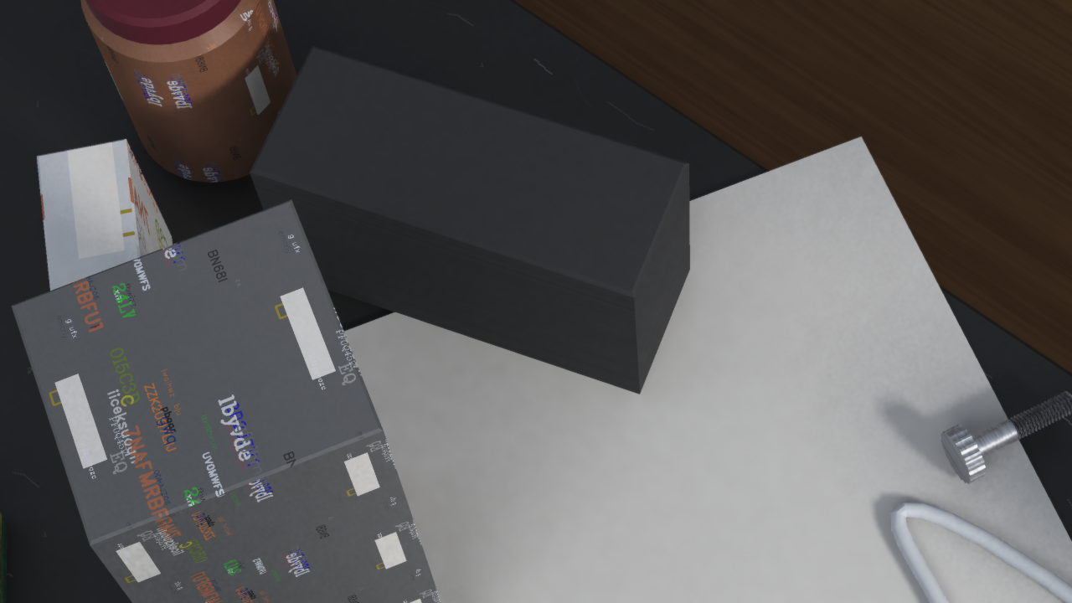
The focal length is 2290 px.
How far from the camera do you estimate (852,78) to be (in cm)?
149.5

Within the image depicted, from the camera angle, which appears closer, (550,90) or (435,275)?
(435,275)

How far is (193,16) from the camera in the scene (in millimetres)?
743

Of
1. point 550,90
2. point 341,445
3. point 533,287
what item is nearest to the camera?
point 341,445

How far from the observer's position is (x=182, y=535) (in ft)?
1.895

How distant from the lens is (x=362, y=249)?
76.9 cm

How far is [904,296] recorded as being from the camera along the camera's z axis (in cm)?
80.2

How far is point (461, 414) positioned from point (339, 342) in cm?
21.7

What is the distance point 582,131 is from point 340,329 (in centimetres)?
18.7

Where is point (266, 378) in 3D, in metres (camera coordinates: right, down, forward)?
(-0.068, 0.019, 0.576)

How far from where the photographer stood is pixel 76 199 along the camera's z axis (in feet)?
2.480

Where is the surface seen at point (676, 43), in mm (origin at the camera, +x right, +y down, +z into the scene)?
(100, -184, 1634)

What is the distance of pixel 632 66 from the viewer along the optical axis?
1715 mm

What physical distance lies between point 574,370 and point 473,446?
1.72 inches

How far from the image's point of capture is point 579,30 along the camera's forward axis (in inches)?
68.15

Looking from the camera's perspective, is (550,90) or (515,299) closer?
(515,299)

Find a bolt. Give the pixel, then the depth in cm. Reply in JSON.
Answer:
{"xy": [998, 436], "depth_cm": 76.3}

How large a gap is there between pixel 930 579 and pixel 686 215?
0.144 metres
